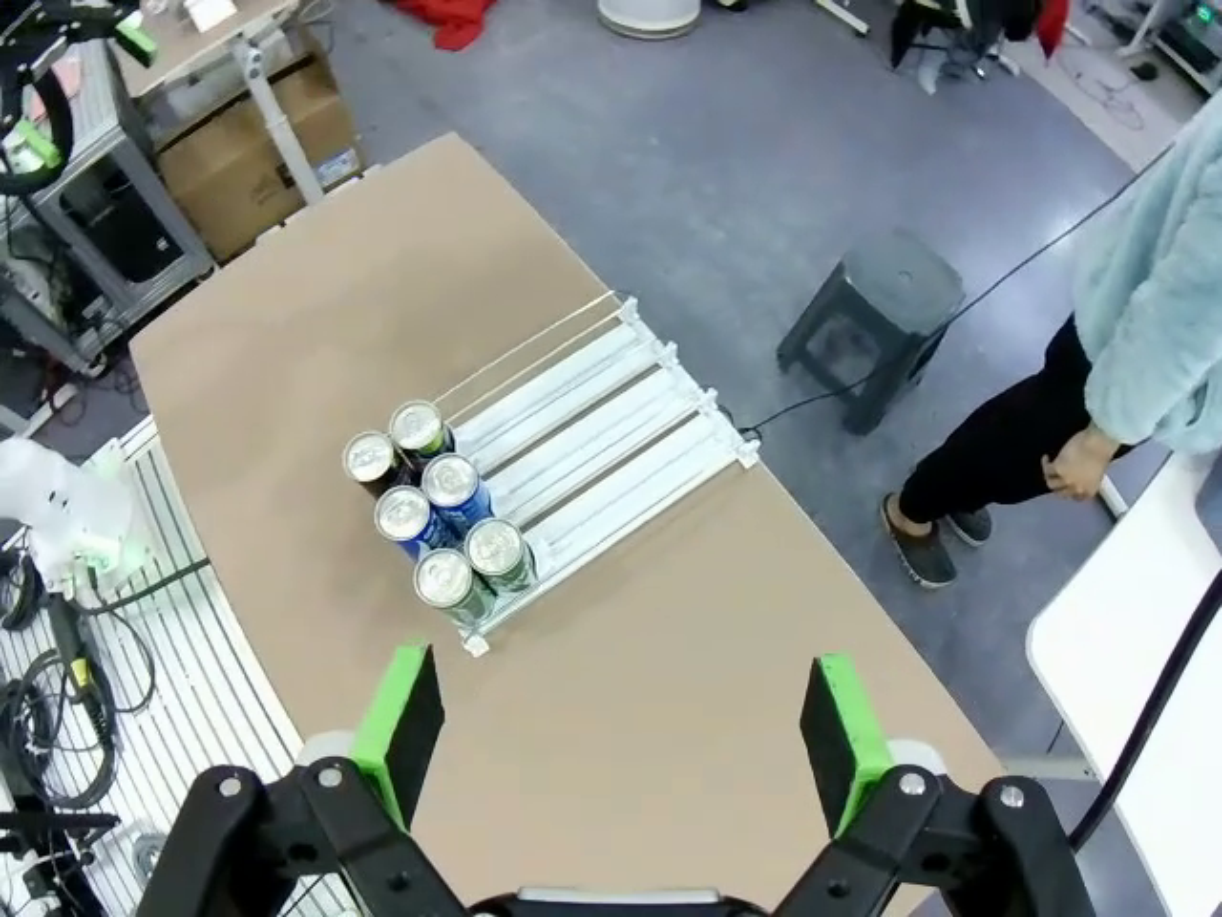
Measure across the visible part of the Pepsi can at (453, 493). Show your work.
True size ~ 4.7 cm
Edge pixels: (435, 506), (478, 477)
Size in the image = sqrt((478 - 435)**2 + (506 - 477)**2) = 52 px
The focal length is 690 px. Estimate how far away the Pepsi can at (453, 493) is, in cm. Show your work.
Depth = focal length * true size / size in the image = 690 * 4.7 / 52 = 62.4 cm
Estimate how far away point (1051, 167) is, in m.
2.148
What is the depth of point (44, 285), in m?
1.649
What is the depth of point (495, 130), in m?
2.101
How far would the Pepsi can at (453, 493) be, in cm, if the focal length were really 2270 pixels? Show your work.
Depth = focal length * true size / size in the image = 2270 * 4.7 / 52 = 205.2 cm
